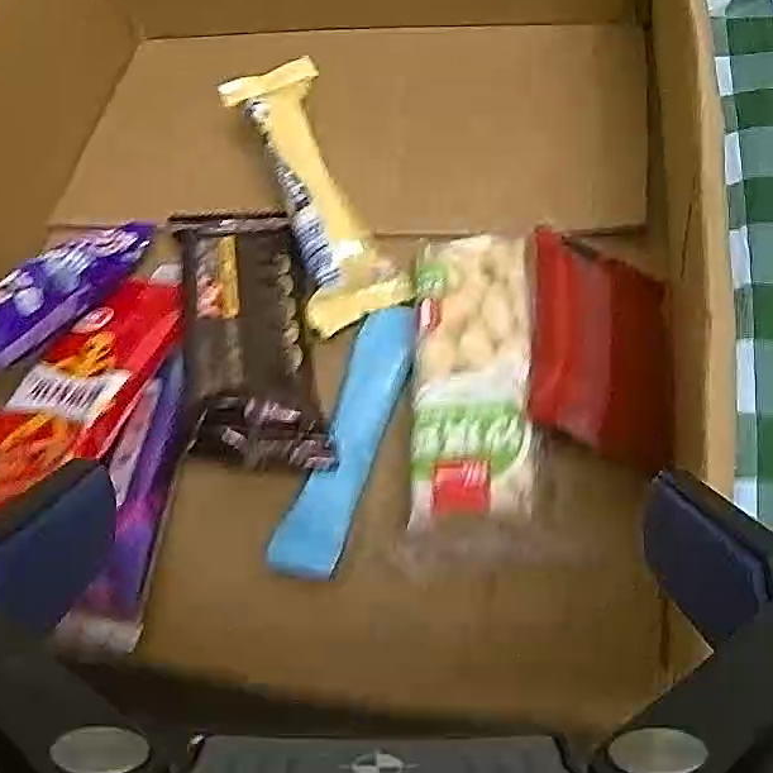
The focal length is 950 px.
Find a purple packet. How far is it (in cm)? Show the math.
Location: (37, 300)
Opposite edges: (16, 266), (64, 330)
Span in pixels = sqrt((64 - 16)^2 + (330 - 266)^2) = 80 px
Real span: about 3.0 cm
Depth = focal length * real span / span in pixels = 950 * 3.0 / 80 = 35.6 cm
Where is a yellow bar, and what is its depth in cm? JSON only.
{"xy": [314, 194], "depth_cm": 35.5}
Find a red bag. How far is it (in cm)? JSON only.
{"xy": [81, 389], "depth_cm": 33.4}
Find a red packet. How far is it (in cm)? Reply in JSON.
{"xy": [591, 344], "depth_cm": 29.1}
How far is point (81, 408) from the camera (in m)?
0.325
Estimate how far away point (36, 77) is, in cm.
40.0
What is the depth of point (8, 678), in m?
0.064
